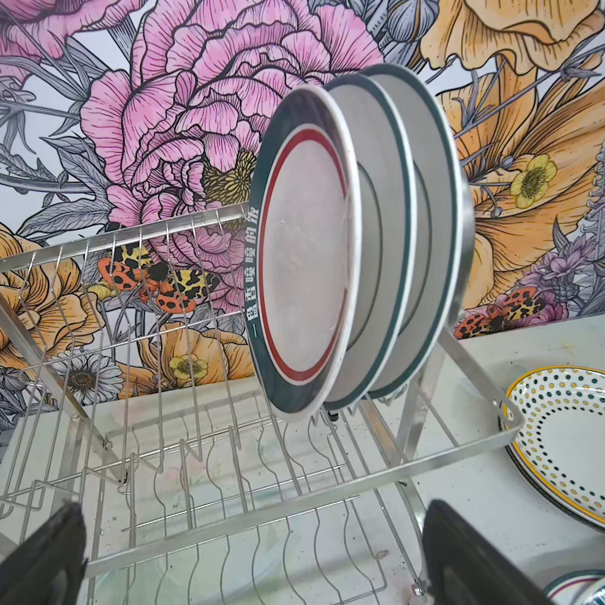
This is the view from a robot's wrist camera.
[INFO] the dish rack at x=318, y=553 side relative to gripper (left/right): right
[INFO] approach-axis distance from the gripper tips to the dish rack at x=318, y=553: 202 mm
